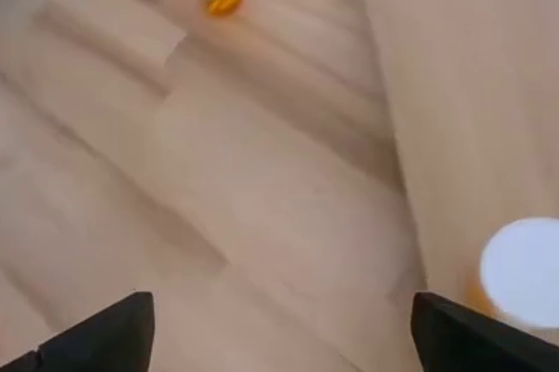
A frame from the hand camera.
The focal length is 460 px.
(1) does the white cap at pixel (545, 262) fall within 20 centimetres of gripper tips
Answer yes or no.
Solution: Yes.
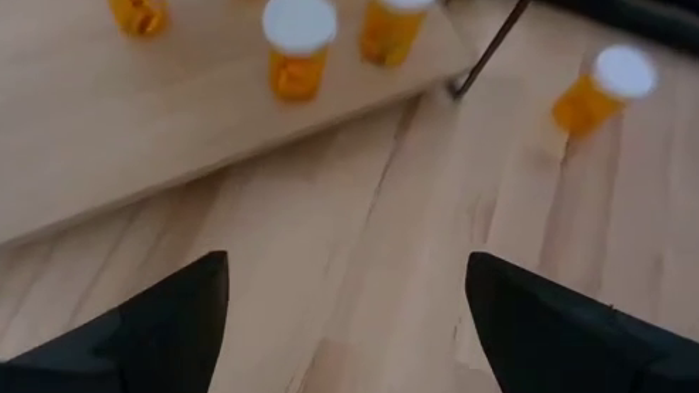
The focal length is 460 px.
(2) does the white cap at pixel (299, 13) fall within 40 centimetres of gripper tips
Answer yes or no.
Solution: Yes.
